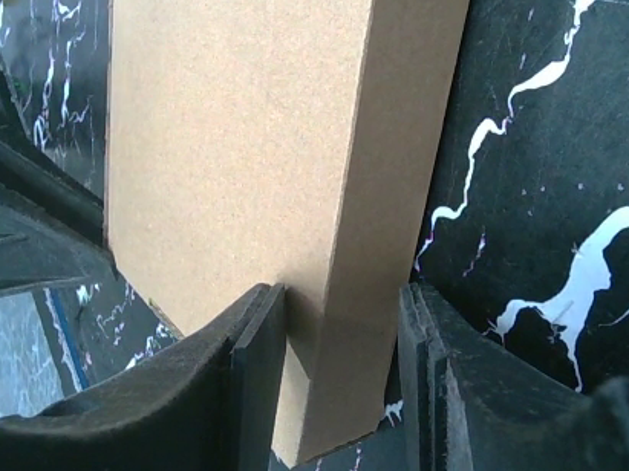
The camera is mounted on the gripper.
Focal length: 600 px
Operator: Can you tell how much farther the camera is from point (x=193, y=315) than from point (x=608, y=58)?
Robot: 8.4 cm
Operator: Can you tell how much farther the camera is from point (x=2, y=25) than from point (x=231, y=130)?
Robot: 33.9 cm
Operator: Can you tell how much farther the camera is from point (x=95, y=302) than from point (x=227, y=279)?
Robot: 21.6 cm
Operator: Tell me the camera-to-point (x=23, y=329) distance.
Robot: 58.2 cm
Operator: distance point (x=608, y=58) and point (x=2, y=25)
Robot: 51.3 cm
